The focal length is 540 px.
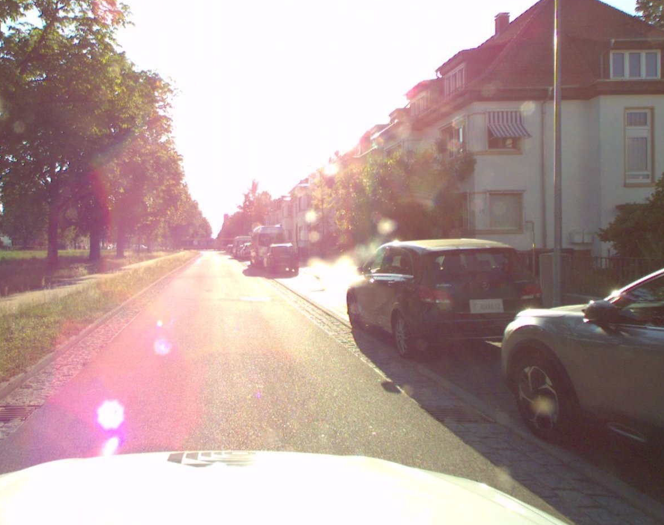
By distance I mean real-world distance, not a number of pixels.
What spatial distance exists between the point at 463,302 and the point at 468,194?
1638 centimetres

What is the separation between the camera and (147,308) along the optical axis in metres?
12.5

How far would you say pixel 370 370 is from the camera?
22.9 feet

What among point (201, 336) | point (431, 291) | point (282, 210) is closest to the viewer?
point (431, 291)

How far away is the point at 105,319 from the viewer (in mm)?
10624

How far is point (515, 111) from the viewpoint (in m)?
22.8

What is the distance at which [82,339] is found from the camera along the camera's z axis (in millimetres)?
8312

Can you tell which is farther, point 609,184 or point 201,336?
point 609,184

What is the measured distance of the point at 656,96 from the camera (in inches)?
920

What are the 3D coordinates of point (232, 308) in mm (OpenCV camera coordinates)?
(-2426, 1081, 12597)

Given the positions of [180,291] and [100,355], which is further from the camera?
[180,291]

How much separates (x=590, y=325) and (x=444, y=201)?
1831 cm

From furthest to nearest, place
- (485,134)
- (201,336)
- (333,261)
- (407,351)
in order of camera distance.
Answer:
(333,261) → (485,134) → (201,336) → (407,351)

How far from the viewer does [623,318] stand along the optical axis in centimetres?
407

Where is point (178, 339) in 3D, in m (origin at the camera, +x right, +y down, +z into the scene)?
(-2.51, 1.23, 8.47)

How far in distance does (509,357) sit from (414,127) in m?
23.3

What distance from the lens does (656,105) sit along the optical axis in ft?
76.7

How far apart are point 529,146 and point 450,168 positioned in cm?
284

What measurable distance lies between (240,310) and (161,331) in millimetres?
3376

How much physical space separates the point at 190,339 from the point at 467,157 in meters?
16.9

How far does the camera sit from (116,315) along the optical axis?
1132 cm

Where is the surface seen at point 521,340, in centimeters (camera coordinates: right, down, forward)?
(149, 64, 512)

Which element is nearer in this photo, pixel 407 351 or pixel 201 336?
pixel 407 351
